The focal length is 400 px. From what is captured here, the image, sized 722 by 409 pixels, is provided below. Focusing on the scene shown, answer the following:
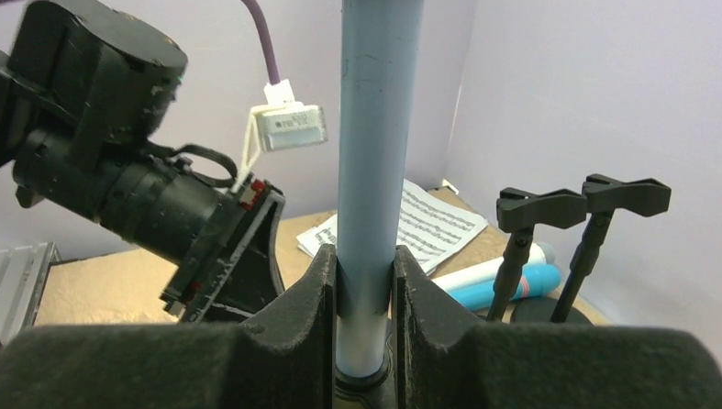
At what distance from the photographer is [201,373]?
0.105 feet

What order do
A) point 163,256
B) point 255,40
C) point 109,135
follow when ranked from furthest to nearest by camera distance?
1. point 255,40
2. point 163,256
3. point 109,135

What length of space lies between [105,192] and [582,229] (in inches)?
23.50

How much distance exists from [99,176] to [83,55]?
6.6 centimetres

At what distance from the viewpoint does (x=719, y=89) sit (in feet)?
1.370

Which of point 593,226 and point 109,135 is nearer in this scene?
point 109,135

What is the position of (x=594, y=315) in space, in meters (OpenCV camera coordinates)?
(0.337, 0.160, 0.561)

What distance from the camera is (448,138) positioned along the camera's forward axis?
849 mm

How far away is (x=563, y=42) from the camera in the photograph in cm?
57.4

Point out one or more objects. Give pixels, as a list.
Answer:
- purple cable [269,58]

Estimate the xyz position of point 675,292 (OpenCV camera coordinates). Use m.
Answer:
(0.396, 0.110, 0.484)

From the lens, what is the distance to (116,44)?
0.641ft

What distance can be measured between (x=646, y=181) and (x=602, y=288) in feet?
0.789

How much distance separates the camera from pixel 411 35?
0.299ft

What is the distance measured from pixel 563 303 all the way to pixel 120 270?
615mm

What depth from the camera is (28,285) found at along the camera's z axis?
54.9cm

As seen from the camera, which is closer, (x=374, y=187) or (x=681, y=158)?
(x=374, y=187)

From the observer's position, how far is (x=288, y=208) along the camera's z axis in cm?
76.5
